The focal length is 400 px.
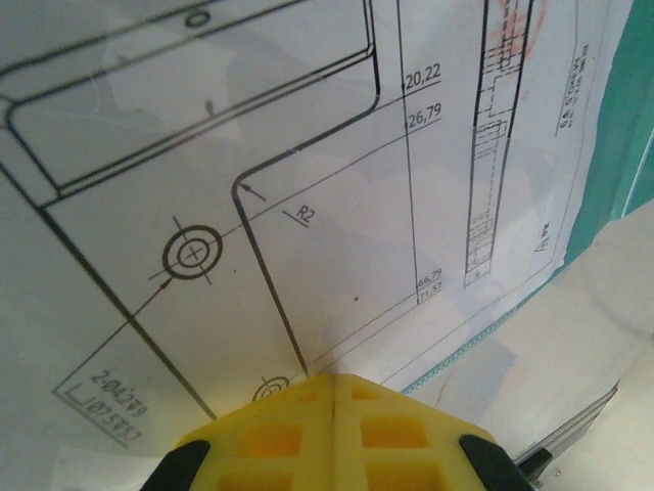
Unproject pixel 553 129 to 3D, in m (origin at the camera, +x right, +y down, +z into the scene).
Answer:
(0.062, -0.032, 0.110)

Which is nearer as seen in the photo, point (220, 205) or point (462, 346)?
point (220, 205)

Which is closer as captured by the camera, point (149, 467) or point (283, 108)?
point (283, 108)

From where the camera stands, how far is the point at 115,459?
7.9 centimetres

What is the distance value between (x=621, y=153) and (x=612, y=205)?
0.03 meters

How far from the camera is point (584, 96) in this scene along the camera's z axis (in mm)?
110

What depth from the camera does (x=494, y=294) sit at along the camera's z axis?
14.0 cm

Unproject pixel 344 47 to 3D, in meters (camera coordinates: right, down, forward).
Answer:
(0.003, -0.032, 0.064)

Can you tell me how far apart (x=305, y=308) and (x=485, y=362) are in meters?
0.11

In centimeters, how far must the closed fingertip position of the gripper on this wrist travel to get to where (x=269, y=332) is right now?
2.3

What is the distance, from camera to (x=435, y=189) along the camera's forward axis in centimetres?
9.4

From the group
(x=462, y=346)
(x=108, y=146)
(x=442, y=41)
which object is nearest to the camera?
(x=108, y=146)

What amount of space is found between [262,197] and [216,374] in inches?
1.54

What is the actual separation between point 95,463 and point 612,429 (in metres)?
0.64

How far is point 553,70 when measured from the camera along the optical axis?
9.6 cm

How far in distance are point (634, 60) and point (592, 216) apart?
0.199ft

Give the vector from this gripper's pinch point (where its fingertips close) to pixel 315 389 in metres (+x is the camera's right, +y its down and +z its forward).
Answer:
(-0.004, -0.005, -0.010)

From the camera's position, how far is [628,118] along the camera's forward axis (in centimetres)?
13.0

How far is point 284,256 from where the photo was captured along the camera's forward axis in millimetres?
78

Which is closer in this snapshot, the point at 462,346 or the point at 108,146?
the point at 108,146

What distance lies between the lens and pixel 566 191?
0.13m

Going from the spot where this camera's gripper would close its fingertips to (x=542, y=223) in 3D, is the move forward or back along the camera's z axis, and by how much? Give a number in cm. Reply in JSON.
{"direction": "forward", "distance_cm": 4.0}

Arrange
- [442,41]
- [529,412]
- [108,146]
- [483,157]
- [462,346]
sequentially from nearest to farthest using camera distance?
[108,146] < [442,41] < [483,157] < [462,346] < [529,412]

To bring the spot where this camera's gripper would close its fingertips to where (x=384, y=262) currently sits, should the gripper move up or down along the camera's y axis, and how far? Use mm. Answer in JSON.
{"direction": "up", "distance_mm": 31}

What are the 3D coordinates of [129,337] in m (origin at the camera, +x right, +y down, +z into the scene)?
(-0.033, 0.015, 0.066)

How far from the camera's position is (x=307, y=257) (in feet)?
0.27

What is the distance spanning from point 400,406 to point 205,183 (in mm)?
52
